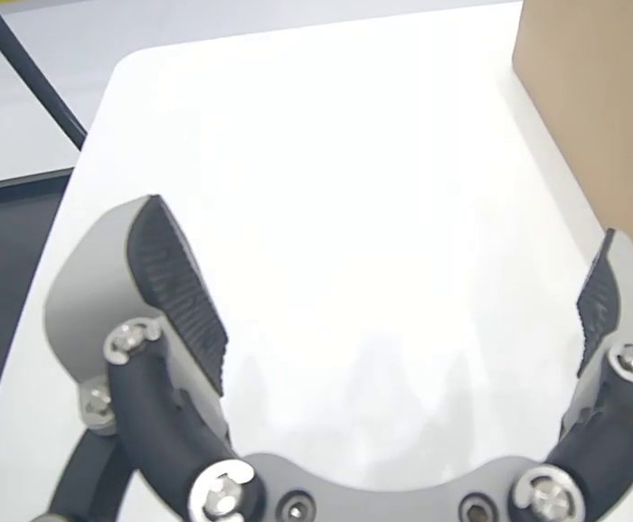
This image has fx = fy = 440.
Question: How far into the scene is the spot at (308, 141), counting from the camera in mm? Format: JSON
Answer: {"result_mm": 359}

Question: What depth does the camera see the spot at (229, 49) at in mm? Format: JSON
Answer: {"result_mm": 446}

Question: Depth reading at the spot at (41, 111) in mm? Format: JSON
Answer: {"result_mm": 1551}

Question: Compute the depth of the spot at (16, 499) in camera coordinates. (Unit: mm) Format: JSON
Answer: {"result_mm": 254}

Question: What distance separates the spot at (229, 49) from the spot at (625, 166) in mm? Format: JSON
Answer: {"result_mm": 390}

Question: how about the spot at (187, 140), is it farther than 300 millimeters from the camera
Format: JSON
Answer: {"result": true}

